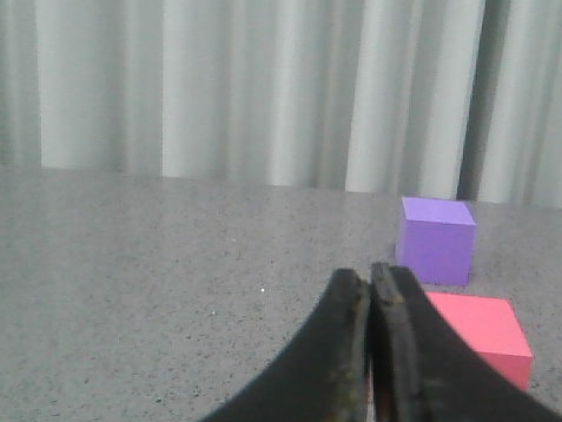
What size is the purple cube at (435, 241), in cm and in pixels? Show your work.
Actual size ≈ 7.4 cm
Opposite edges: (430, 282), (440, 201)
Apparent size = √((440 − 430)² + (282 − 201)²) = 82 px
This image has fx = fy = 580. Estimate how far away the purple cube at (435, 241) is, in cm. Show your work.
Depth = focal length × actual size ÷ apparent size = 580 × 7.4 ÷ 82 = 52.3 cm
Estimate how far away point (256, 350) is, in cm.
39.7
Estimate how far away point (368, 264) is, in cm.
53.8
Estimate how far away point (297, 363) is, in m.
0.077
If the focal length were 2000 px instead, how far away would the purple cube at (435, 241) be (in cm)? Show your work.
Depth = focal length × actual size ÷ apparent size = 2000 × 7.4 ÷ 82 = 180.5 cm
